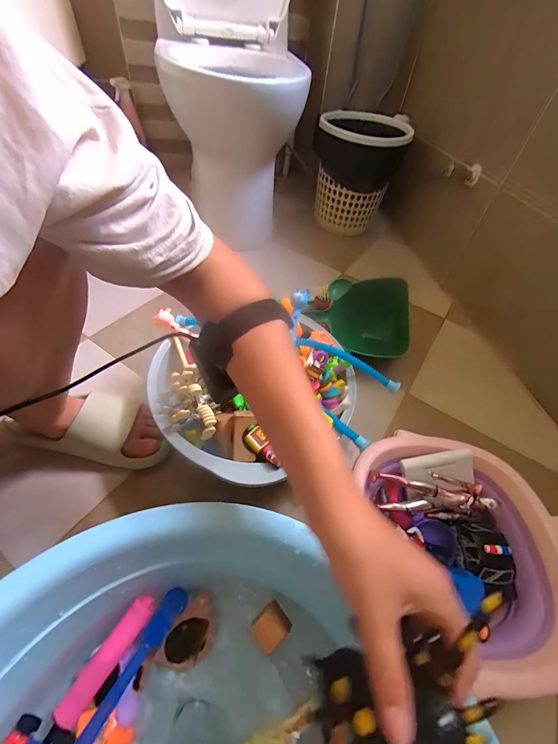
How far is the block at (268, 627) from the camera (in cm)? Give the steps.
Opposite edges: (284, 612), (256, 643)
True size ≈ 4.4 cm
Apparent size = √((284 - 256)² + (643 - 612)²) = 42 px
Focal length ≈ 300 px
Distance from the camera = focal length × true size / apparent size = 300 × 4.4 / 42 = 31.4 cm
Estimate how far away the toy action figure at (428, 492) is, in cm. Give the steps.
Opposite edges: (371, 477), (482, 490)
True size ≈ 15.1 cm
Apparent size = √((482 - 371)² + (490 - 477)²) = 112 px
Distance from the camera = focal length × true size / apparent size = 300 × 15.1 / 112 = 40.4 cm
